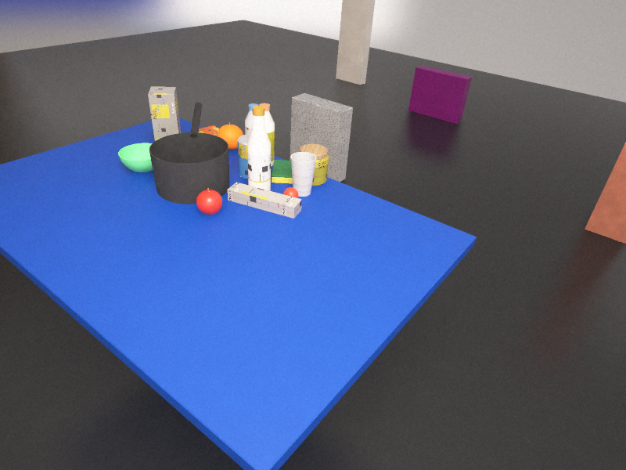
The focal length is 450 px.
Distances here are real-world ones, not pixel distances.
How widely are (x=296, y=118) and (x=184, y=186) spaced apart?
158.0 centimetres

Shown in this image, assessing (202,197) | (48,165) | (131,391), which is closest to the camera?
(202,197)

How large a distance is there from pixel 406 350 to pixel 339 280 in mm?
805

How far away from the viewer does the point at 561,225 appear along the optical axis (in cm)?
241.3

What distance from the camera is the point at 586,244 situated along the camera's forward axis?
2.269 meters

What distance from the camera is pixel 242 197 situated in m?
1.164

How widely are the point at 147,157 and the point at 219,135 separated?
0.224 meters

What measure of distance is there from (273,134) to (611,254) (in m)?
1.842

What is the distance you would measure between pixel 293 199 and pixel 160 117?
0.486 meters

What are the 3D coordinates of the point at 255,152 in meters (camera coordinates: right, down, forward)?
(-0.146, -0.209, 1.149)

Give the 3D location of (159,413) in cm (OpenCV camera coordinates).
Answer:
(-46.5, 53.8, 137.1)

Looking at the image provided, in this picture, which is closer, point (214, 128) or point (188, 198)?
point (188, 198)

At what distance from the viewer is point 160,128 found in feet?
4.338

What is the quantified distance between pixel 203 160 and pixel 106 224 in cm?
34.6

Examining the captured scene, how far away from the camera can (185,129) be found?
1570mm

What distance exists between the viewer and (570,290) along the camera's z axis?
6.448 feet

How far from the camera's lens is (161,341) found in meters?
0.783

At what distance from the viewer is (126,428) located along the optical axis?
1.325 metres

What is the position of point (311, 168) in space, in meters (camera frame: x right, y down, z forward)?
(-0.003, -0.174, 1.182)

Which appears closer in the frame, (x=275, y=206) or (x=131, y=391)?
(x=275, y=206)

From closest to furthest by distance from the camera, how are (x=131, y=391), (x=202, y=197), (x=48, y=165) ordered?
(x=202, y=197) < (x=48, y=165) < (x=131, y=391)

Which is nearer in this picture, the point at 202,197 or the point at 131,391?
the point at 202,197

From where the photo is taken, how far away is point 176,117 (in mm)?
1312
